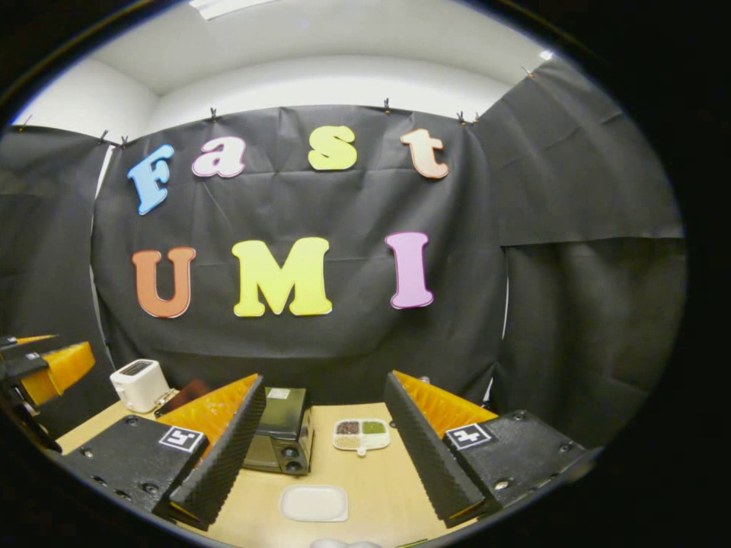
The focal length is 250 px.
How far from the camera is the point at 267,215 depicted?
815 mm

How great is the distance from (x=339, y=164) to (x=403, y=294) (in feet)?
2.019

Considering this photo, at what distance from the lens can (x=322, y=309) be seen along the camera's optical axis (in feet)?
2.733

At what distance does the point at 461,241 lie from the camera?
93.0 cm

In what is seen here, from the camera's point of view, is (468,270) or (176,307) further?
(468,270)

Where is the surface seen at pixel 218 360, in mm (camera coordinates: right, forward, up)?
(-528, 722, -367)

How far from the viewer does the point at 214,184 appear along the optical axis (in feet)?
2.437

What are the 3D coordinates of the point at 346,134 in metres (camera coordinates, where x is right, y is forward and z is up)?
(-0.048, 0.871, 0.670)

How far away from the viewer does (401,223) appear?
89.7 cm

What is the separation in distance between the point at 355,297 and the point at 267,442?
0.602 metres

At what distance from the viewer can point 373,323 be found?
2.778 ft

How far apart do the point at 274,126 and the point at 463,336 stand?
4.144 ft

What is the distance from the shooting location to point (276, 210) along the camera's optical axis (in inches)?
32.38

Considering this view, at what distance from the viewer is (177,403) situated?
384mm

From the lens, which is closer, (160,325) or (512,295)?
(160,325)

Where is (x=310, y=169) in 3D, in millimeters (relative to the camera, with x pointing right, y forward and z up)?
(-197, 847, 463)

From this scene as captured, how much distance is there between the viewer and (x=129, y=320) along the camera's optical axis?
0.630m

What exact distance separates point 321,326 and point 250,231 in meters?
0.466

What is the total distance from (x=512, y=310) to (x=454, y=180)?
65.3 centimetres

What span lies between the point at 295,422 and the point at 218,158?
41.35 inches
